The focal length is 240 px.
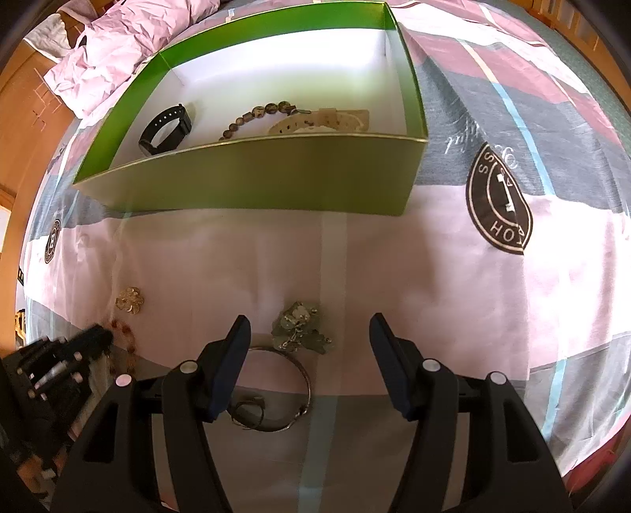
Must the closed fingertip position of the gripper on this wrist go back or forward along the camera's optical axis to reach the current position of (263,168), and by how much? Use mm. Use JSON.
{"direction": "back", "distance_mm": 18}

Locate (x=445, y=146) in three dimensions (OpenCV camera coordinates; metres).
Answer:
(0.100, -0.083, 0.148)

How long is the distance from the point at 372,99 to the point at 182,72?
0.247 meters

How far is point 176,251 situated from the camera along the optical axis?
0.167 m

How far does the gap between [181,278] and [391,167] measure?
6.10 inches

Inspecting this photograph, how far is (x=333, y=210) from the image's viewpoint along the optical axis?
151mm

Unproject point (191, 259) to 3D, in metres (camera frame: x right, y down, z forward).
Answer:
(-0.088, 0.001, 0.162)

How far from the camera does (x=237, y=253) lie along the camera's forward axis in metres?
0.156

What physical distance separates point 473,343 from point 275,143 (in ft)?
0.486

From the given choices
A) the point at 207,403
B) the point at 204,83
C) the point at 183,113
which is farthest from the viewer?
the point at 204,83

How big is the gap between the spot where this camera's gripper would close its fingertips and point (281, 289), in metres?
0.031

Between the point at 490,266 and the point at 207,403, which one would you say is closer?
the point at 207,403

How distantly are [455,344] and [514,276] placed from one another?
0.055 meters

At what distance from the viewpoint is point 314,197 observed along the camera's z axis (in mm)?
136

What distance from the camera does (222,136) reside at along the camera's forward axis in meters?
0.188

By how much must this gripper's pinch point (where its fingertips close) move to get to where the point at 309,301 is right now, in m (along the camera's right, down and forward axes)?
(-0.002, -0.011, 0.011)

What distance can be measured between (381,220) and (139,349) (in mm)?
210

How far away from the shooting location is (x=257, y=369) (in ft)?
0.445

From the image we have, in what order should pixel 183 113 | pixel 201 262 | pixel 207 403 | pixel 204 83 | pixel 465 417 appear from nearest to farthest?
pixel 207 403 → pixel 465 417 → pixel 201 262 → pixel 183 113 → pixel 204 83

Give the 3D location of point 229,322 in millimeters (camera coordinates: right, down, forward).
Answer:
(-53, 41, 146)

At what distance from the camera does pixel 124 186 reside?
0.442 ft

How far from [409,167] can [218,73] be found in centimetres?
27.8

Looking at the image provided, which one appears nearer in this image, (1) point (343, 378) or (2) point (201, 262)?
(1) point (343, 378)

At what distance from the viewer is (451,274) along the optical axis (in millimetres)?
128

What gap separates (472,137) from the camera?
0.432 ft

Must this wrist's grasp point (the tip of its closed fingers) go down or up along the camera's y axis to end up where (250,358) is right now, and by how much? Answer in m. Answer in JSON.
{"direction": "down", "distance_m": 0.025}

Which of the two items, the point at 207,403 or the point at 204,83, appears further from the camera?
the point at 204,83
